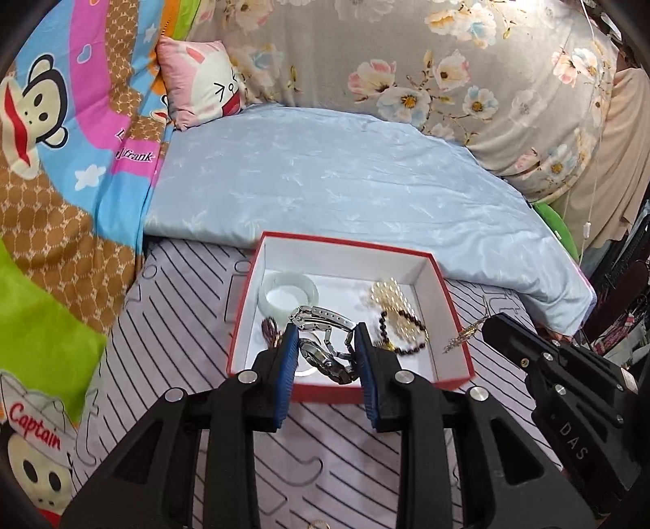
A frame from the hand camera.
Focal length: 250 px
viewer distance to the point at 239,79 = 75.7 centimetres.
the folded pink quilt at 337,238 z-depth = Not found.
distance from the point at 242,273 to the grey striped sheet at 171,326 = 12.1 centimetres.
can see the red box = Yes.
pale blue quilt in view = Yes.
the point at 284,472 distance from viewpoint = 16.6 centimetres.
